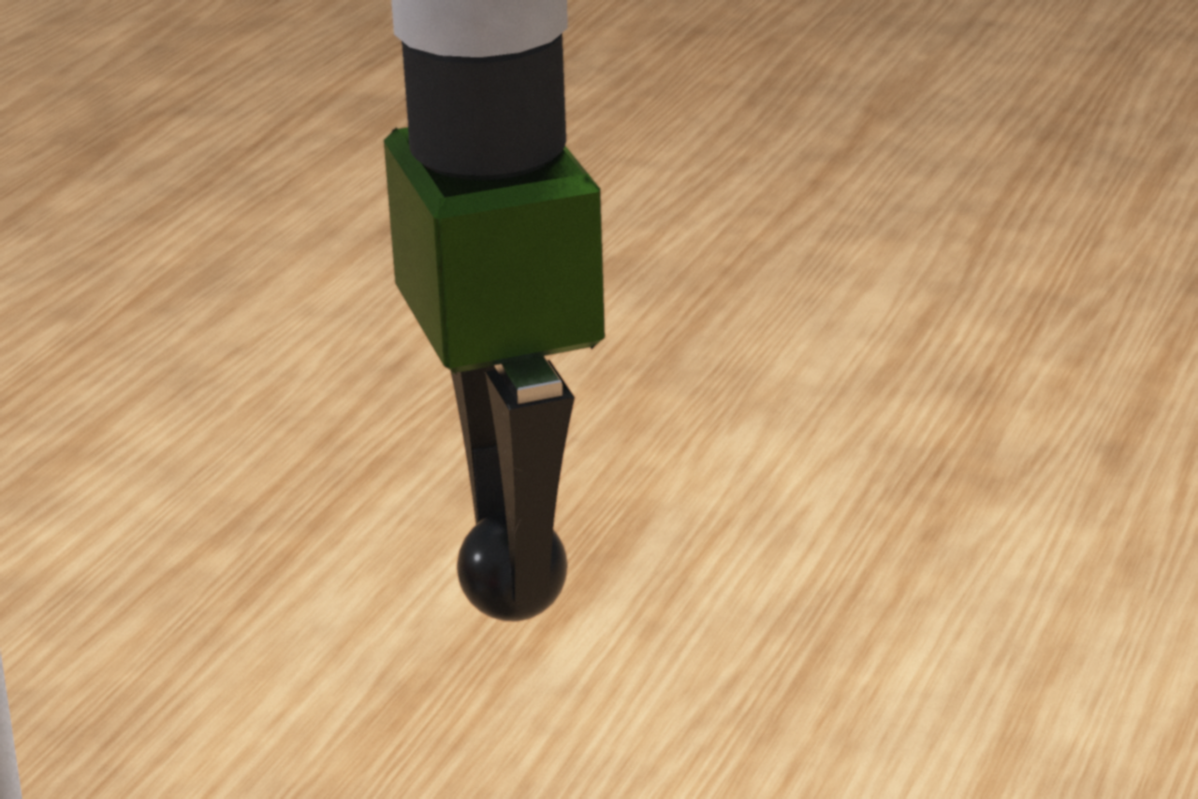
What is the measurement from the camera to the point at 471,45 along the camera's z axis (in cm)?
72.7

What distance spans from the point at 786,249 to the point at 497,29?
0.76 m

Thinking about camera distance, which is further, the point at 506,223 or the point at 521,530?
the point at 521,530

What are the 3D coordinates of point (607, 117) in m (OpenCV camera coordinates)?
(0.006, -0.197, 1.663)

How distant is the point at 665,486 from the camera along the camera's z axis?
48.13 inches

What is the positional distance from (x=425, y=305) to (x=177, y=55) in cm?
105.0

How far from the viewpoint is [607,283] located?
1431mm

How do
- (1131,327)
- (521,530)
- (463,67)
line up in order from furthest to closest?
1. (1131,327)
2. (521,530)
3. (463,67)

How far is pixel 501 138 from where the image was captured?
2.445 feet

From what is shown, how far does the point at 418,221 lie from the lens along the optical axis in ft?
2.51

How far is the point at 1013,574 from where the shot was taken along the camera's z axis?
1.15 metres

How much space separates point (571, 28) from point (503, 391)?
108.2cm

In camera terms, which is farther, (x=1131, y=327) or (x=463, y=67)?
(x=1131, y=327)

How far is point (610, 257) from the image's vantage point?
1463 millimetres

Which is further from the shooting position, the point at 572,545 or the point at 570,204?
the point at 572,545

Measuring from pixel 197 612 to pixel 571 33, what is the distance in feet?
2.64

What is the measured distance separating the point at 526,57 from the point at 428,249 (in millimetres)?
70

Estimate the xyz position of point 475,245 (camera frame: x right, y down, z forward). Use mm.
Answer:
(-39, -48, 751)

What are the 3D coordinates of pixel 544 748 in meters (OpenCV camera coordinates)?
(-0.024, 0.150, 1.030)

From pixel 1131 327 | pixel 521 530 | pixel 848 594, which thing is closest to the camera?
pixel 521 530

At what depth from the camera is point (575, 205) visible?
75.5cm

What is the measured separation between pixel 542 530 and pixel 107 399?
0.56 metres

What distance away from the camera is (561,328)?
2.543 feet
